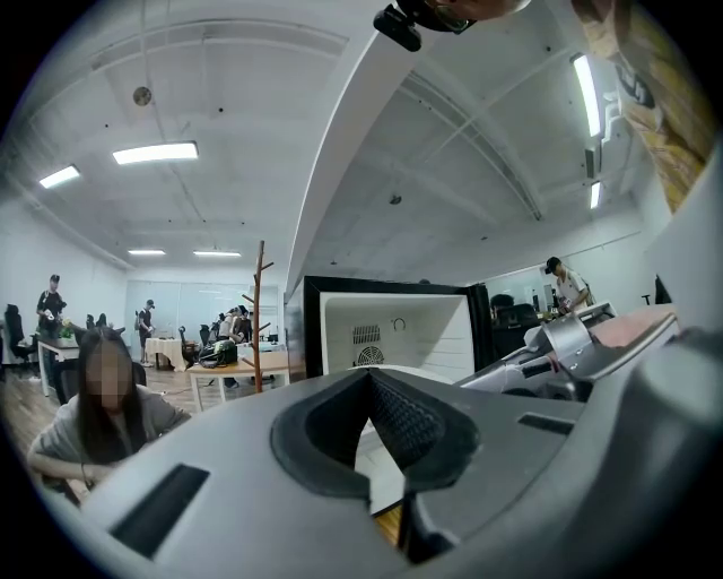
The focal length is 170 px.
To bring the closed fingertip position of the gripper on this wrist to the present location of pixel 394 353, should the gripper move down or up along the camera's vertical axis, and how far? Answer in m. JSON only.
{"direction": "down", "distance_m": 0.147}

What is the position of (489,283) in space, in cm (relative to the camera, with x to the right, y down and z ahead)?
(410.3, -13.9, 479.4)

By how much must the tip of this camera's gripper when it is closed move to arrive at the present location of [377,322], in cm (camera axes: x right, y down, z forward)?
(3.4, 5.0, 38.1)

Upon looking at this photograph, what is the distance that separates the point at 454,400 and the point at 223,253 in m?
4.827

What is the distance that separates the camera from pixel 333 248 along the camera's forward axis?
13.837 ft

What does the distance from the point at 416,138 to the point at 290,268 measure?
108.68 inches

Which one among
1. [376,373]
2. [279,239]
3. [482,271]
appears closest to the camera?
[376,373]

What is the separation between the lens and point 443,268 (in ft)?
16.947

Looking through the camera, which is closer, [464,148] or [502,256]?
[464,148]

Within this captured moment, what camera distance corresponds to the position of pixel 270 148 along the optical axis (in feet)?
5.978

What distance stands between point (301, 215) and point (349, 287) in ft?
4.866

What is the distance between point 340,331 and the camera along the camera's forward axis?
1.419 ft

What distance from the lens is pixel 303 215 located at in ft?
4.754

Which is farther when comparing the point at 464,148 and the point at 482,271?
the point at 482,271

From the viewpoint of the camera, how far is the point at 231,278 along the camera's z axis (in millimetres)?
4032

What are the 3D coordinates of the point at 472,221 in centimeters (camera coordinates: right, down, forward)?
(251.4, -153.1, 337.9)

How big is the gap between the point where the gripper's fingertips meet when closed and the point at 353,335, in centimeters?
34.7

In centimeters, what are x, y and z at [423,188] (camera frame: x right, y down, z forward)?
(102.5, -170.9, 259.7)

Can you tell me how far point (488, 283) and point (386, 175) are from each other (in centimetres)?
475.9

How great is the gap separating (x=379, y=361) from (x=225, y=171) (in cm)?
341.3

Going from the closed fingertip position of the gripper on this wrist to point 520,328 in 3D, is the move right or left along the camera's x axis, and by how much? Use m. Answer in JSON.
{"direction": "right", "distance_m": 1.126}

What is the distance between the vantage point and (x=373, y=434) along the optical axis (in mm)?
223

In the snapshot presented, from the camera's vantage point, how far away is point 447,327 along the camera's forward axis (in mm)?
428

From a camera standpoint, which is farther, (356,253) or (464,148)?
(356,253)

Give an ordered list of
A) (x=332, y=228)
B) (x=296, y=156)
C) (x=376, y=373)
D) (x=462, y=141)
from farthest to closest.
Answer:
1. (x=332, y=228)
2. (x=296, y=156)
3. (x=462, y=141)
4. (x=376, y=373)

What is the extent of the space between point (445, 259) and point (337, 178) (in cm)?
470.6

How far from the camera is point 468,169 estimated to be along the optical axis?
6.971 feet
